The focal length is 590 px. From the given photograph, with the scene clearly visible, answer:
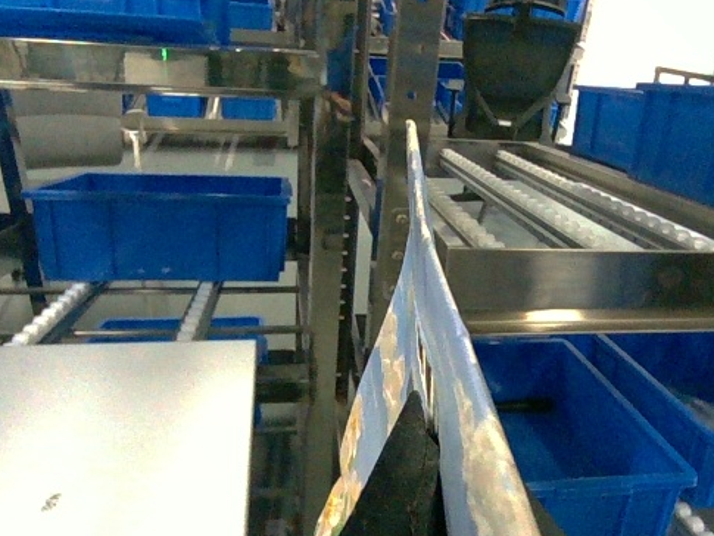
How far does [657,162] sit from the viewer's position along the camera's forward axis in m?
0.99

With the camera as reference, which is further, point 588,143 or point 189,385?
point 588,143

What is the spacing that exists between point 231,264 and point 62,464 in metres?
0.62

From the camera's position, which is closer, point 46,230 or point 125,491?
point 125,491

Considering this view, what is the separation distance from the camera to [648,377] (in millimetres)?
1114

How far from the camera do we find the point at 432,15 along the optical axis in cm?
60.4

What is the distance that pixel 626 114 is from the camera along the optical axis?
3.963ft

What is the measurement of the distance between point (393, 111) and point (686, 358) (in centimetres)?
110.6

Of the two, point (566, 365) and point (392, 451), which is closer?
point (392, 451)

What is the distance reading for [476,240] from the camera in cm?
75.6

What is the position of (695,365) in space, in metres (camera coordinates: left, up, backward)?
(-0.811, -0.235, -1.378)

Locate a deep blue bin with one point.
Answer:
[591,454]

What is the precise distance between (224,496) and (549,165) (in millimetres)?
1092

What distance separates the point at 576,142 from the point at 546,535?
1481mm

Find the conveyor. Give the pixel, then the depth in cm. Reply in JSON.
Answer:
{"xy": [560, 217], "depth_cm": 86.2}

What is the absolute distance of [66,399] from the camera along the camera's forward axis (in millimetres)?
627

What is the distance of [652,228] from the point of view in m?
0.86

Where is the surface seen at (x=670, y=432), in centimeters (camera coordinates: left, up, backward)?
(-56.8, -29.8, -104.2)

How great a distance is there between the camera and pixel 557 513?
857 millimetres
